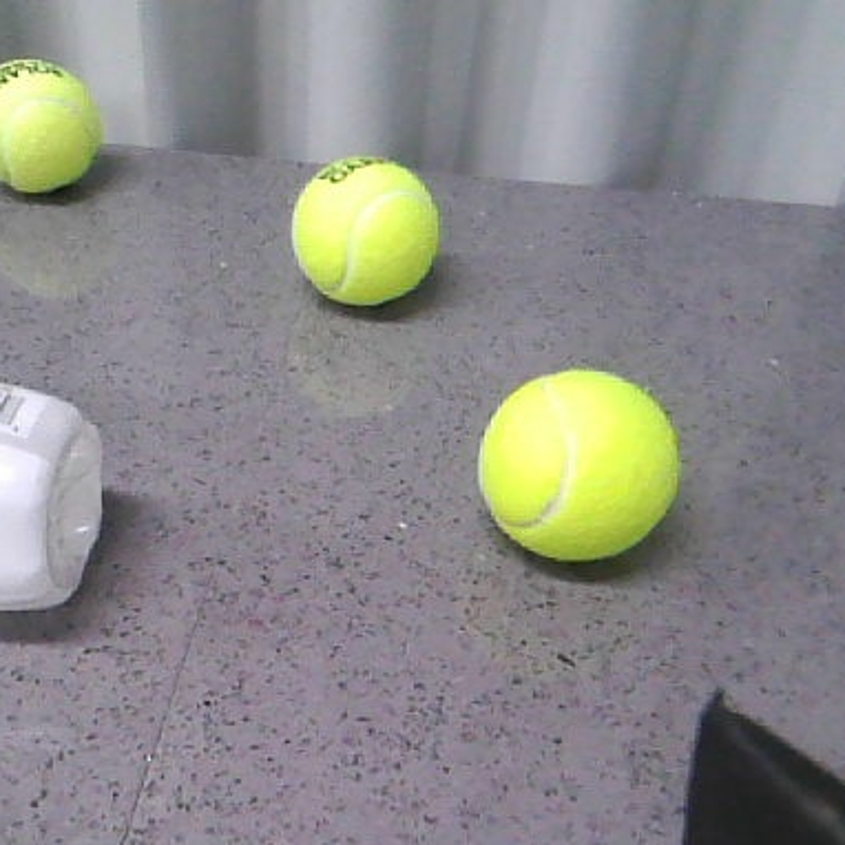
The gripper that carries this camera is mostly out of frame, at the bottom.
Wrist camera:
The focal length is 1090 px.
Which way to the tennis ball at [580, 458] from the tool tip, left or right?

right

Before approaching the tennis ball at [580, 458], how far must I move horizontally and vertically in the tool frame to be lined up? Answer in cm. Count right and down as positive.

[8.5, 3.9]

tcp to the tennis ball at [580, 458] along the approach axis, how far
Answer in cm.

24.0

